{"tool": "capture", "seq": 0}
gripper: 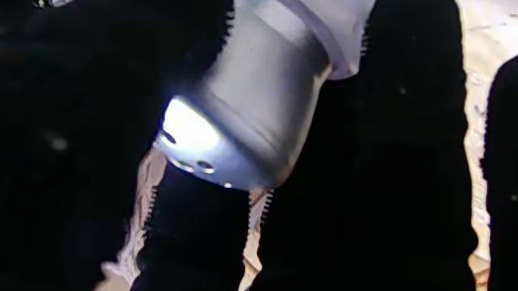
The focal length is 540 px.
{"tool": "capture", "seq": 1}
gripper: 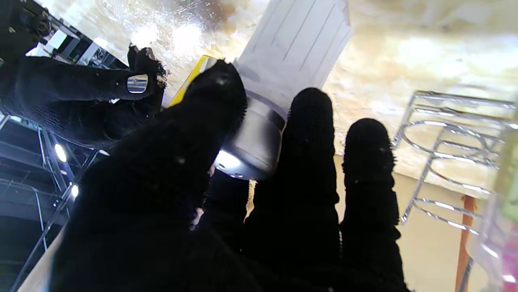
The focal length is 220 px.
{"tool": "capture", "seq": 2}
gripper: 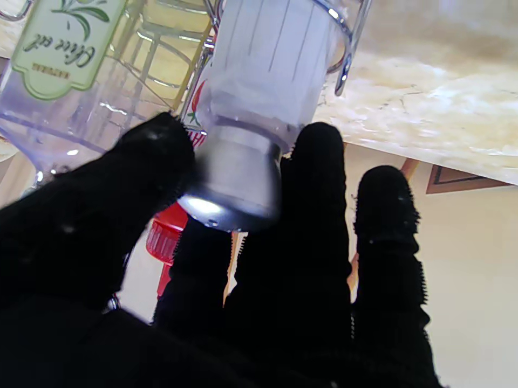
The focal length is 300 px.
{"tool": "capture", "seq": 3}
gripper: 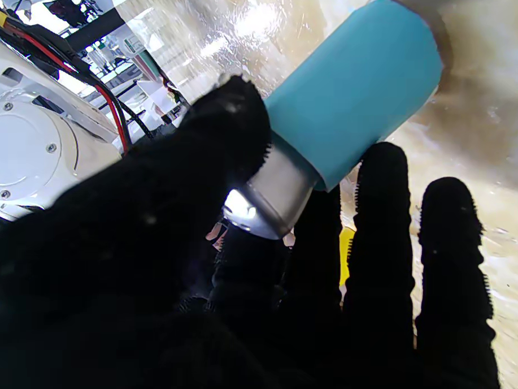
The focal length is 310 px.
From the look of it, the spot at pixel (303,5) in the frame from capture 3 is 15.9 centimetres from the camera.
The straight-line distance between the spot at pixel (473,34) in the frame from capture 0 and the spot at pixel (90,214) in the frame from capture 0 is 14.7 centimetres.
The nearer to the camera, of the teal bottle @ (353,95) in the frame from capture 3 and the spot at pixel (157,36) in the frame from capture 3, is the teal bottle @ (353,95) in the frame from capture 3.
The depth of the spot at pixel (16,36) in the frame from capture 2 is 30.0 centimetres.
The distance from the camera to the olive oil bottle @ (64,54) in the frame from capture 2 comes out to 8.6 centimetres.
